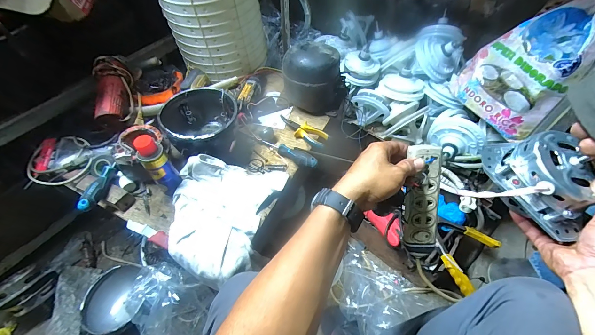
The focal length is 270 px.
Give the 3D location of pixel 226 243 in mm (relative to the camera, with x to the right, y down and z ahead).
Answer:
(-146, 156, 558)

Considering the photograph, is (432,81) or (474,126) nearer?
(474,126)

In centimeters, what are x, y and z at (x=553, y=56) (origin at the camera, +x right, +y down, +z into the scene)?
(56.5, -24.4, 59.6)

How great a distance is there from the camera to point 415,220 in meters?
0.42

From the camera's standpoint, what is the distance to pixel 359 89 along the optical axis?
99.0 cm

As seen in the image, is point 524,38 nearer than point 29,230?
Yes

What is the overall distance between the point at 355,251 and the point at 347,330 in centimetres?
23.4

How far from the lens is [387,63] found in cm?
93.7

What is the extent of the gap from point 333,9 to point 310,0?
6.08 inches

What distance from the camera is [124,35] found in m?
0.92

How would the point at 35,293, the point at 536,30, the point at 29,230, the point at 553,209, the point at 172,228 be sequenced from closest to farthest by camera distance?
1. the point at 553,209
2. the point at 172,228
3. the point at 536,30
4. the point at 35,293
5. the point at 29,230

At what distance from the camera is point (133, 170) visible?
2.169 feet

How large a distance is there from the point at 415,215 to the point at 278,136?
0.44 metres

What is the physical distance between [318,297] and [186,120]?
588mm

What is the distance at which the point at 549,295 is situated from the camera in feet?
1.11

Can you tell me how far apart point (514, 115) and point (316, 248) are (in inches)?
26.10

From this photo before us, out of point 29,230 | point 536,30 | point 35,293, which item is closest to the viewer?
point 536,30

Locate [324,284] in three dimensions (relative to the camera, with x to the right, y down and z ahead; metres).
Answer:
(0.032, 0.137, 0.318)

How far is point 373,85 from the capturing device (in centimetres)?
100.3

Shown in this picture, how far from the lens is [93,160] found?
658 millimetres

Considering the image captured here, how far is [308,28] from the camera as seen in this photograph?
124.5 cm

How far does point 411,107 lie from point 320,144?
1.125 ft

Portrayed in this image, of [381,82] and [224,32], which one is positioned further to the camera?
[381,82]
